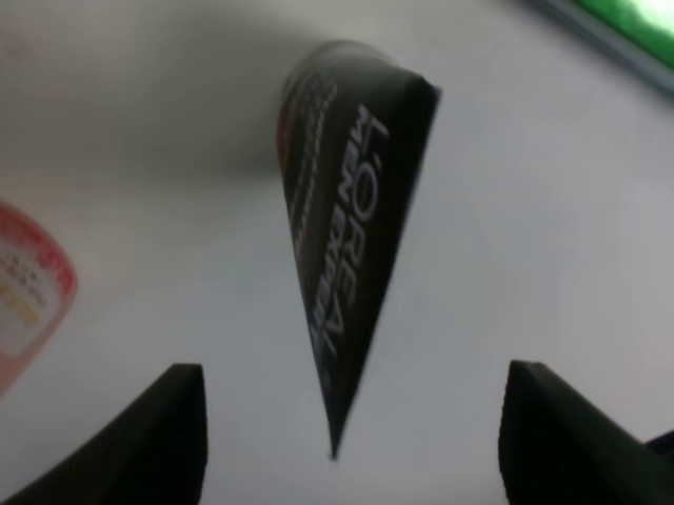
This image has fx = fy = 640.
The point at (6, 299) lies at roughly 8.3 in from the camera.
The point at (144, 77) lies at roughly 8.7 in from the camera.
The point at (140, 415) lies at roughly 3.8 in from the camera.
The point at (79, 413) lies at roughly 11.1 in from the camera.
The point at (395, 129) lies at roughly 4.4 in from the camera.
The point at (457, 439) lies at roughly 11.8 in from the camera.
